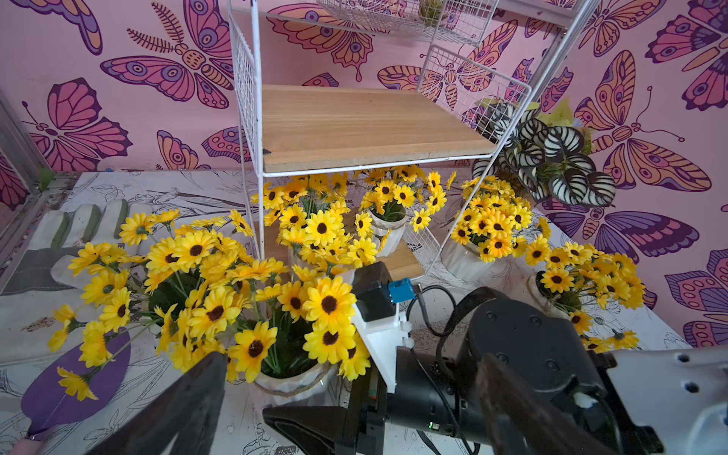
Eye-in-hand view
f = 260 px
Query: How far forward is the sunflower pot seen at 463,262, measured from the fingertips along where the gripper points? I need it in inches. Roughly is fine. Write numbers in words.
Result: Thirteen inches.
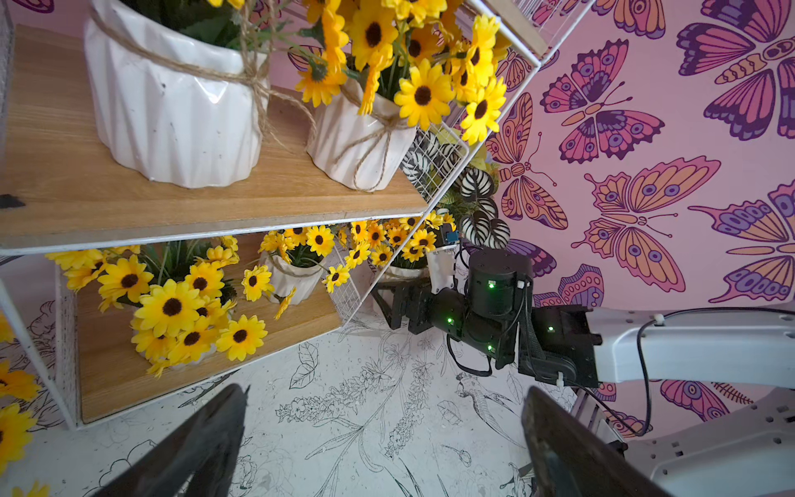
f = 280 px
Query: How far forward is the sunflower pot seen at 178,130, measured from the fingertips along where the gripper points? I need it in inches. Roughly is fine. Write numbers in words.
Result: Four inches.
